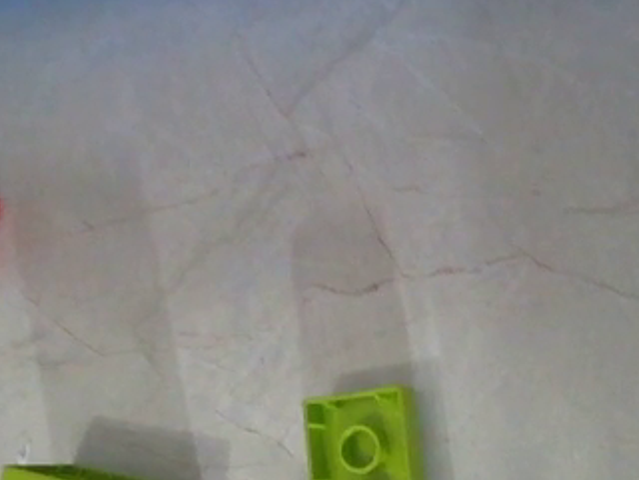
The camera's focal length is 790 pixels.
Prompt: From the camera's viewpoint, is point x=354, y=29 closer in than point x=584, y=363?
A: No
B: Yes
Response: A: No

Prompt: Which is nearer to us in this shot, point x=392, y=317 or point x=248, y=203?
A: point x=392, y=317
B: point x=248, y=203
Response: A: point x=392, y=317

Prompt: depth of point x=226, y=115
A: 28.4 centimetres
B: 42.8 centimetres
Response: A: 28.4 centimetres

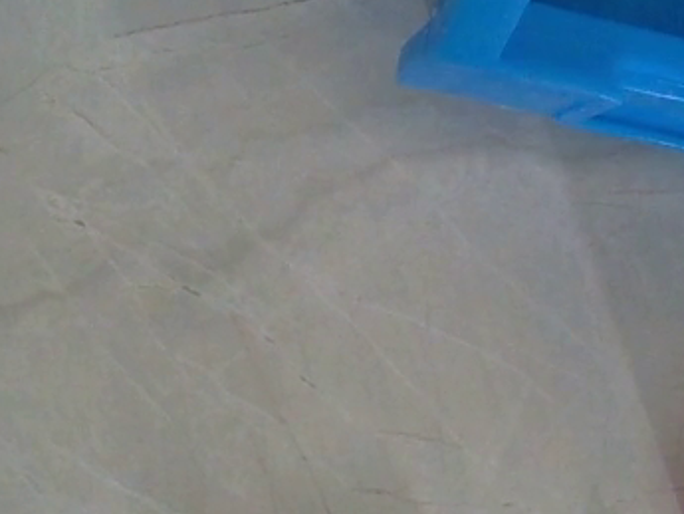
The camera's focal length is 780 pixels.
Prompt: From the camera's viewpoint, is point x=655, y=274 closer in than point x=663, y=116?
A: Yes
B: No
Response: B: No

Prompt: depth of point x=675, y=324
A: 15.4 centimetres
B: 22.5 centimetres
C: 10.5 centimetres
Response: B: 22.5 centimetres

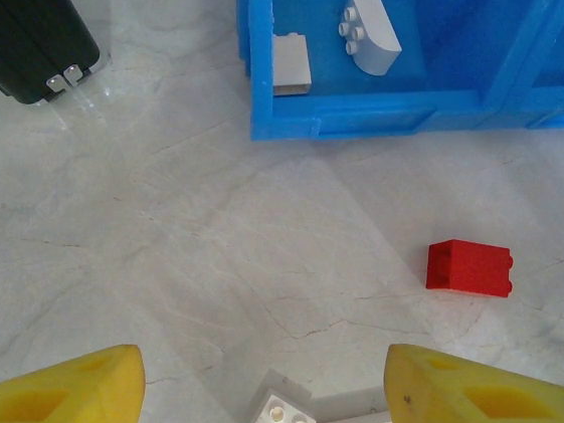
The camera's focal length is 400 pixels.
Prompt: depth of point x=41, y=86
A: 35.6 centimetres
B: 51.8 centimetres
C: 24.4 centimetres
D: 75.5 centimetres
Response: C: 24.4 centimetres

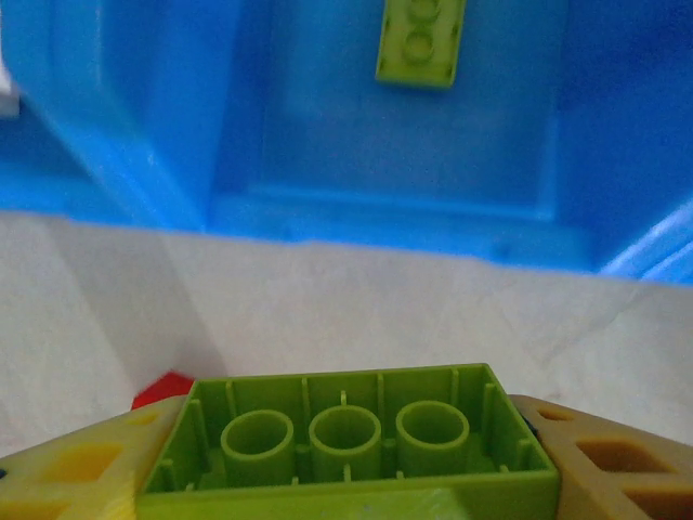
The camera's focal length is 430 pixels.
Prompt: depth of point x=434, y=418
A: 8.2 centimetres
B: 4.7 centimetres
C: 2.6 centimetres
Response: A: 8.2 centimetres

